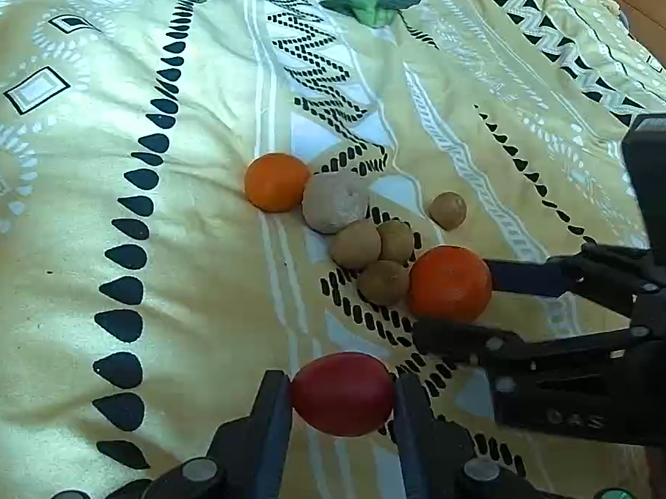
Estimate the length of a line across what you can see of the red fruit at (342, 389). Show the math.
Physical size ~ 2.2 cm
Opposite edges: (342, 352), (342, 437)
Apparent size = 437 - 352 = 85 px
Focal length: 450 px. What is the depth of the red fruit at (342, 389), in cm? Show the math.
Distance = focal length * physical size / apparent size = 450 * 2.2 / 85 = 11.6 cm
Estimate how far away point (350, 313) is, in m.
0.215
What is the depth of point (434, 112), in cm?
38.5
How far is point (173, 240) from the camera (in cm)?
19.6
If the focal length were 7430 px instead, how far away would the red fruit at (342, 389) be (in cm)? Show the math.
Distance = focal length * physical size / apparent size = 7430 * 2.2 / 85 = 192.3 cm
